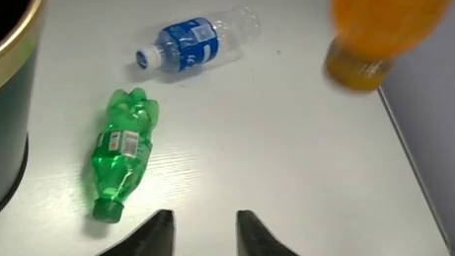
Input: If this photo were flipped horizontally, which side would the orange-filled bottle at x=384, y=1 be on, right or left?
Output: left
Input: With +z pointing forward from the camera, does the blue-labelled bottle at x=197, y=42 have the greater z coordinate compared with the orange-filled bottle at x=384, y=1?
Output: yes
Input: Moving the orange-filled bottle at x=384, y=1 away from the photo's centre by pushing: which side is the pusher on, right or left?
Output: left
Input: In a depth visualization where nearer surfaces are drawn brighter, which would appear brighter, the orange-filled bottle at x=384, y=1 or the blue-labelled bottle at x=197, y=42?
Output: the orange-filled bottle
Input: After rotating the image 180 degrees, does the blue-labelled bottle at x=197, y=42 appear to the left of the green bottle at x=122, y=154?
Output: yes
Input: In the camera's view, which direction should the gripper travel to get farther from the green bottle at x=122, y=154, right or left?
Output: right
